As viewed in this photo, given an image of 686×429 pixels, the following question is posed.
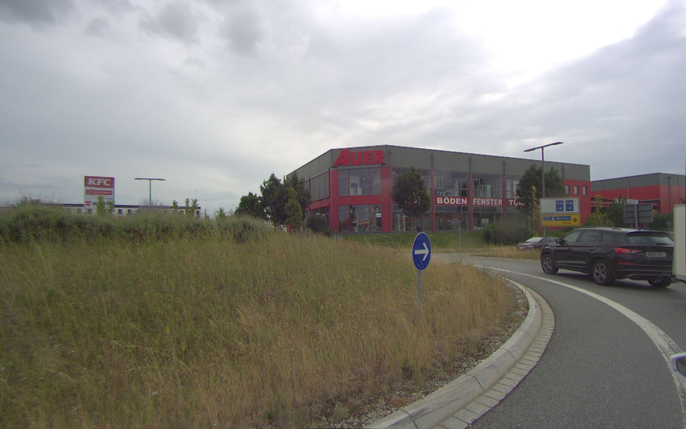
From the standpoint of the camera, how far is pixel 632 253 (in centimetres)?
919

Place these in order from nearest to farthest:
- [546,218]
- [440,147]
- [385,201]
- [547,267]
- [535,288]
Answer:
1. [535,288]
2. [547,267]
3. [546,218]
4. [385,201]
5. [440,147]

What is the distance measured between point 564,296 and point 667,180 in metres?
89.8

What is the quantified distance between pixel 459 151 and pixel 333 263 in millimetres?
45677

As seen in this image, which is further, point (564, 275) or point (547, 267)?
point (547, 267)

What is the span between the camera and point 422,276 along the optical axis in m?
9.40

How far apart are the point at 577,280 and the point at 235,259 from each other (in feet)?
31.7

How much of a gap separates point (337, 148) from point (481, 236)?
20.9m

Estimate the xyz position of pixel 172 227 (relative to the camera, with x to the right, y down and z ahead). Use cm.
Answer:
(-428, 26, 870)

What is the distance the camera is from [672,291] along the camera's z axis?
8.71 m

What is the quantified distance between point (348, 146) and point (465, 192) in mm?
18209

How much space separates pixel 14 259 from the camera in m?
5.82

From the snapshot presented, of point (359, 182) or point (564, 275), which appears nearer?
point (564, 275)

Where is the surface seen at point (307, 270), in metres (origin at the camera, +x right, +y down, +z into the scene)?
(-0.73, 0.98, 6.74)

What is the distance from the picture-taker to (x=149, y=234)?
764 cm

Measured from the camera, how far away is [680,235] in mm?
7541

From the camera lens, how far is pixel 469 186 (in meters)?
50.3

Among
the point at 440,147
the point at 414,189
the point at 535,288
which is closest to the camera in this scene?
the point at 535,288

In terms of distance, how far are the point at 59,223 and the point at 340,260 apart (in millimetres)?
6235

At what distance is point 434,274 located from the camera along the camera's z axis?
30.5 ft

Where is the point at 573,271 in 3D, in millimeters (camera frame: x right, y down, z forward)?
(8319, 1903, 12859)

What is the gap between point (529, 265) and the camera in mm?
15114
